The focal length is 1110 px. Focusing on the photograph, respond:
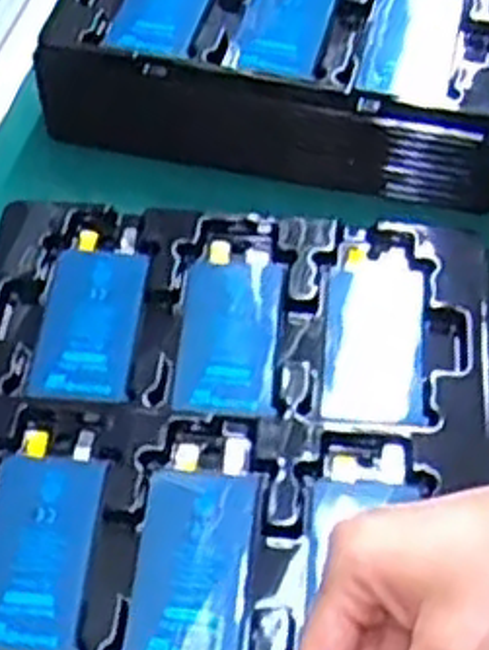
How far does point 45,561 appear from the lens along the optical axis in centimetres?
42.6

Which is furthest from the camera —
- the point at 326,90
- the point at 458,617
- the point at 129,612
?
the point at 326,90

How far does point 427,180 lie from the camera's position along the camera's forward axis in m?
0.529

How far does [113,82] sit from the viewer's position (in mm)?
526

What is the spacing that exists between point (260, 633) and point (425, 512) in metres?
0.085

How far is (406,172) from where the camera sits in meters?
0.530

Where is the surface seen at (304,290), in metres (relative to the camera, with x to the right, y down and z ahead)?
(0.027, -0.015, 0.495)

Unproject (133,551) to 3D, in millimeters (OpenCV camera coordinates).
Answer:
(-43, 88, 431)

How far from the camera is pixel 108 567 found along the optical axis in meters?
0.425

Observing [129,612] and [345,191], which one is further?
[345,191]

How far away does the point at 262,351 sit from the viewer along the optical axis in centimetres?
47.6

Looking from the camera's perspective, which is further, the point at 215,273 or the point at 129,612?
the point at 215,273

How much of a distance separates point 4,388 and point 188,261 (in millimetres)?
101

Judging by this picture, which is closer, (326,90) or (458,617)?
(458,617)

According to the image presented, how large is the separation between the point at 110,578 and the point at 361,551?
0.112 m

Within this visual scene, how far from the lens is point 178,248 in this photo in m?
0.503

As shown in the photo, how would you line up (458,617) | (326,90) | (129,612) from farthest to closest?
(326,90) → (129,612) → (458,617)

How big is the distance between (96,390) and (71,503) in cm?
5.2

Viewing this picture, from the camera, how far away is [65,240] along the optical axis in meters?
0.522

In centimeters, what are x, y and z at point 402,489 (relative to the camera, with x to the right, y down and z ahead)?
(6.2, 6.4, 43.8)

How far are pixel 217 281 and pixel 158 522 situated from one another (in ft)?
0.398

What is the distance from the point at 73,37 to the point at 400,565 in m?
0.306

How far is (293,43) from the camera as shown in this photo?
528 millimetres
